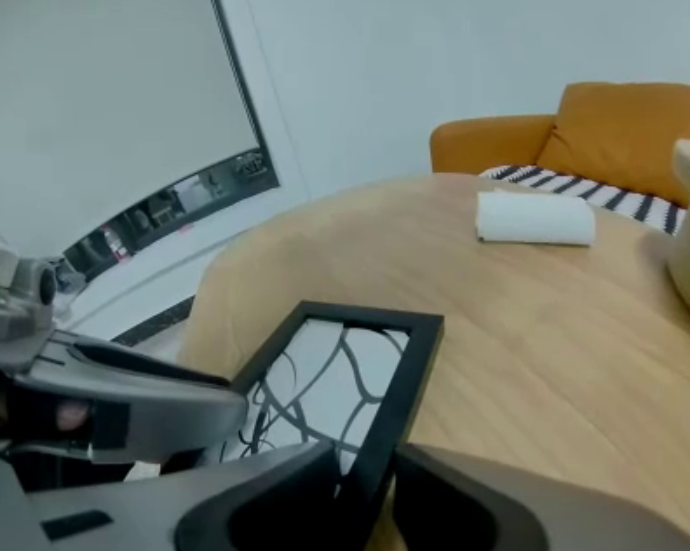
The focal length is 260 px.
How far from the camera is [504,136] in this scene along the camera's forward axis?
2.094ft

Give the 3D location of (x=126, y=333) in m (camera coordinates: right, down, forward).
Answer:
(-1.185, 0.272, 1.176)

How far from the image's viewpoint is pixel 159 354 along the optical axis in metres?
1.12

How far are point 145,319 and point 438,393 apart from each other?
155.1cm

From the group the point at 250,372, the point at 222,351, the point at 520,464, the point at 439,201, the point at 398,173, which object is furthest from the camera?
the point at 398,173

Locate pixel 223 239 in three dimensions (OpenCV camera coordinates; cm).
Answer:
(-56.6, -17.7, 119.3)

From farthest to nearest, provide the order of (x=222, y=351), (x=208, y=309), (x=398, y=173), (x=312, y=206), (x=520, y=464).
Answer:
(x=398, y=173), (x=312, y=206), (x=208, y=309), (x=222, y=351), (x=520, y=464)

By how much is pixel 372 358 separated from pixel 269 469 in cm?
7.9

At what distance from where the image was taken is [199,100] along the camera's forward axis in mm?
1077

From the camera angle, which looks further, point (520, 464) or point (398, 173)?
point (398, 173)

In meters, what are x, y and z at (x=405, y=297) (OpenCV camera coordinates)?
(0.046, 0.016, 0.195)

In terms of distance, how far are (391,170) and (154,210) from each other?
1334mm

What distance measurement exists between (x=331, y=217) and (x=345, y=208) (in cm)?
3.9

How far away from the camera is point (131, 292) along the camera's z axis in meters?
1.12

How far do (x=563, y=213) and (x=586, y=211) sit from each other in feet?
0.07

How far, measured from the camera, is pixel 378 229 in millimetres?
327

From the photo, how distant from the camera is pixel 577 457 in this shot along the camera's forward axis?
2.72 inches

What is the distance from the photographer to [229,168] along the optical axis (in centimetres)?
141.1

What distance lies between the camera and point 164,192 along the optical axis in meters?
1.32

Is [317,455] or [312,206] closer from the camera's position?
[317,455]

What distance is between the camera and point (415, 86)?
116.8 centimetres

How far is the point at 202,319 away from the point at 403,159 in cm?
132.3
